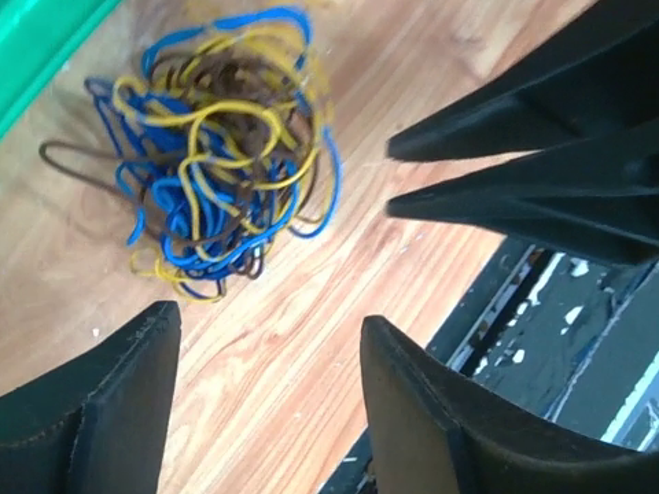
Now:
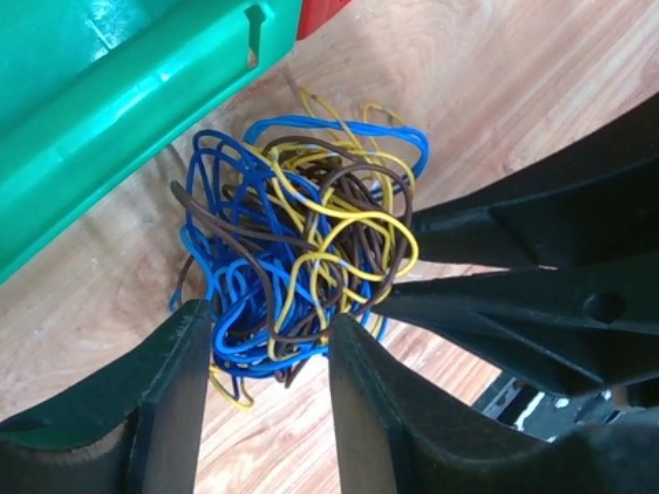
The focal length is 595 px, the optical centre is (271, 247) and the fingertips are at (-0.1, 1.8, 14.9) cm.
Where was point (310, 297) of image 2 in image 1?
[211, 198]
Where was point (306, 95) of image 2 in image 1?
[205, 9]
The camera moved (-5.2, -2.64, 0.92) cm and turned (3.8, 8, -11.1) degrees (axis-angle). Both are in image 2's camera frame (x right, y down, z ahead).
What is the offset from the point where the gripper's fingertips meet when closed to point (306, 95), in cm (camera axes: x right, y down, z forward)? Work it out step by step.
In image 1: (205, 9)
Lens distortion: small
Without the rotation = (205, 9) rotated by (-3.8, -8, 11.1) degrees = (166, 33)
Disparity in x = 166 - 306 = -140 px
Pixels from centre = 166 - 271 = -105 px
Depth = (focal length * move right - pixels from centre * move ahead) / disparity = (595 * (-5.2) - (-105) * 0.92) / (-140) = (-3094 - (-96.6)) / (-140) = -2997.4 / (-140) = 21.4 cm
Right of the camera = (x - centre x) * depth / focal length = (306 - 271) * 21.4 / 595 = 1.3 cm
Down from the camera = (y - centre y) * depth / focal length = (95 - 247) * 21.4 / 595 = -5.5 cm
From the fingertips = (right, down, depth) - fingertips = (1.3, -5.5, 21.4) - (-0.1, 1.8, 14.9) = (1.4, -7.3, 6.5) cm
Between the fingers? no
